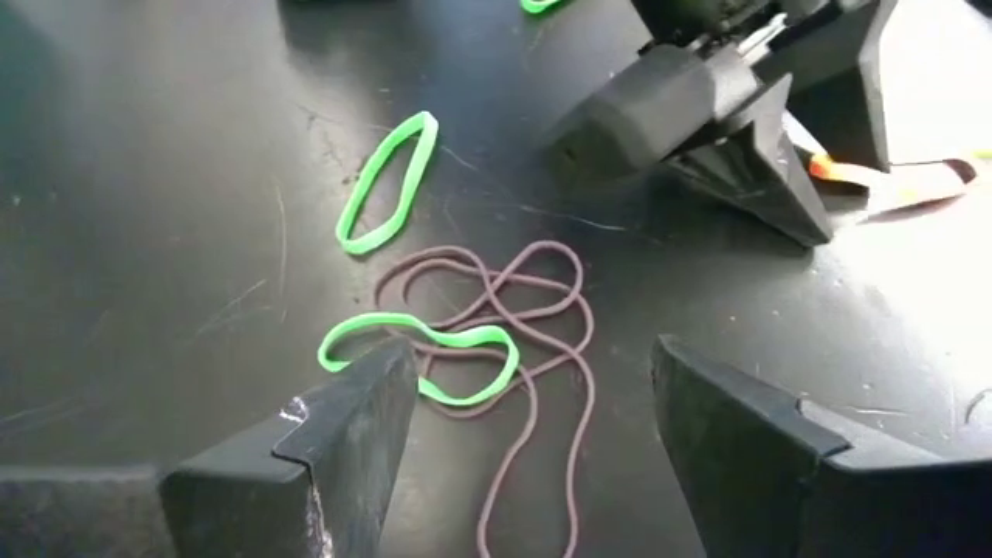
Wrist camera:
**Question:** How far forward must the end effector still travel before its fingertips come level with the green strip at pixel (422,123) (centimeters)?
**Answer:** 16.4 centimeters

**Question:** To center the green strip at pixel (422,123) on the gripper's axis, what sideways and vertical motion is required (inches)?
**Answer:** left by 1.8 inches, then up by 1.6 inches

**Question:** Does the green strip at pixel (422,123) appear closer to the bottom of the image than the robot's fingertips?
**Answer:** no

